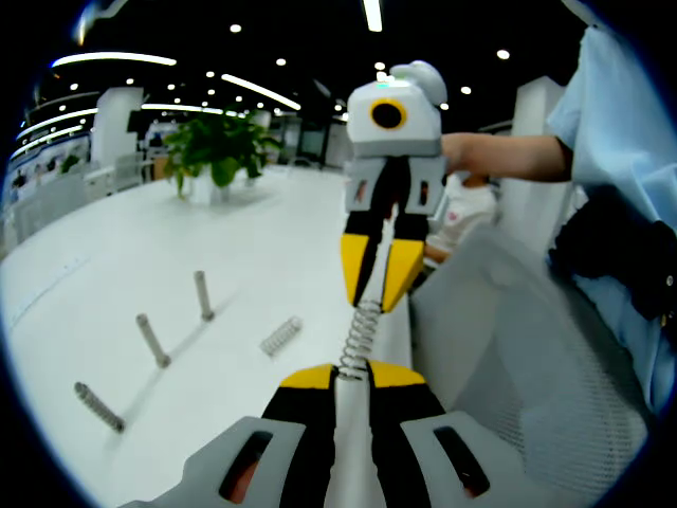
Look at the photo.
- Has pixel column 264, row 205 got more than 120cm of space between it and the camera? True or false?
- False
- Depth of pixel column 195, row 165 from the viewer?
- 47.0cm.
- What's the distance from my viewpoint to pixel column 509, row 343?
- Approximately 15.4cm.
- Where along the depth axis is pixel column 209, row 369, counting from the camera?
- Looks like 15.9cm.
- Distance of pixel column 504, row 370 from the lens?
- 14.2cm, roughly.
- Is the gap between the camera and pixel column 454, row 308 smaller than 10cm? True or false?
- False
